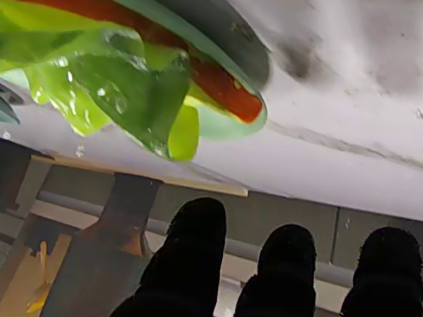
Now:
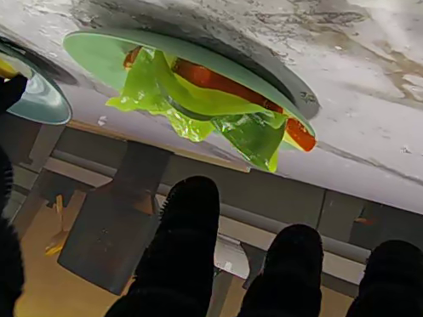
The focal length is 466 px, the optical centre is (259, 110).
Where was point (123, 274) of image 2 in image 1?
out of view
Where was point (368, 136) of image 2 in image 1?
[361, 102]
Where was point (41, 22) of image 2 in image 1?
out of view
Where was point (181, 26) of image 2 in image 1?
out of view
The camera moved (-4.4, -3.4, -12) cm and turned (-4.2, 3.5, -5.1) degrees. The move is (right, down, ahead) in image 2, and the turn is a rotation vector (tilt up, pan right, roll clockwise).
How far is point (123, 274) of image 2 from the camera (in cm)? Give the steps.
Same point in image 1: out of view, so can't triangulate
Depth by eye ≈ 76.3 cm
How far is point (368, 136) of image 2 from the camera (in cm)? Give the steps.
Same point in image 1: (361, 102)
Lens distortion: small
Without the rotation = (361, 102) rotated by (4.2, -3.5, 5.1) degrees = (334, 76)
Shift in y = 76 - 136 = -60 px
Pixels from centre = 76 - 110 = -34 px
Depth = (focal length · move down - pixels from centre · move ahead) / shift = (466 · (-3.4) - (-34) · (-12)) / (-60) = (-1584.4 - 408) / (-60) = -1992.4 / (-60) = 33.2 cm
